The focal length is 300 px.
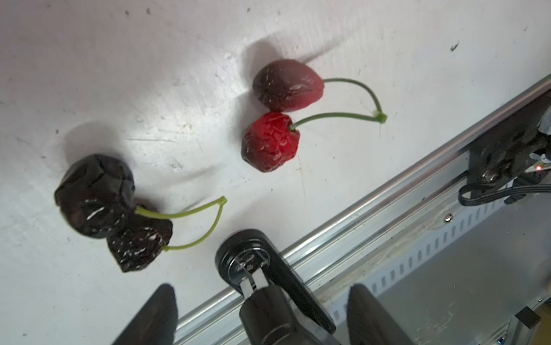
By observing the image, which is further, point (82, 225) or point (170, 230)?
point (170, 230)

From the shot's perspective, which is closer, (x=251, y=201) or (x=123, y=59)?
(x=123, y=59)

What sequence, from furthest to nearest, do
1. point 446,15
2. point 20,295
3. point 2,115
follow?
point 446,15
point 20,295
point 2,115

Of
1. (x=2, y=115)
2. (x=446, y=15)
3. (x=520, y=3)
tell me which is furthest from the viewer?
(x=520, y=3)

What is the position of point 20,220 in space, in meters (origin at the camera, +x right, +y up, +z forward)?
(-0.114, -0.020, 0.129)

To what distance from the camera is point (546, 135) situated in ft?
0.89

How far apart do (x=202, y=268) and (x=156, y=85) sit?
116 mm

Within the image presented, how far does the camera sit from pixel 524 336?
62.3 cm

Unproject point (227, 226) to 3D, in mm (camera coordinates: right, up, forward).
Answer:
(-30, -30, 185)

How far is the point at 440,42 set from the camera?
0.18m

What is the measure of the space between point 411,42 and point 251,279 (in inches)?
6.43

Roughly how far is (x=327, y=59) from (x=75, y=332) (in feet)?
0.67

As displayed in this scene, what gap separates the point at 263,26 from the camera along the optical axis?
131 millimetres

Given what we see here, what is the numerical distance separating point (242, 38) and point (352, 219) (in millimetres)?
158

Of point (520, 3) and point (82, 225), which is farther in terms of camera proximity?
point (520, 3)

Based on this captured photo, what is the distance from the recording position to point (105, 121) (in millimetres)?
123

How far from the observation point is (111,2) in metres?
0.10

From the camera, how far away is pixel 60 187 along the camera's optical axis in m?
0.11

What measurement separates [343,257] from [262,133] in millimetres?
158

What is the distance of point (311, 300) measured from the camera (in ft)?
0.81

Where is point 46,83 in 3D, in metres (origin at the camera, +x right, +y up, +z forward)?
(-0.088, 0.032, 0.106)

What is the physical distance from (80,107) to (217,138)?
0.06 m

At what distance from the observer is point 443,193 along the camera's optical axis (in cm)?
27.7
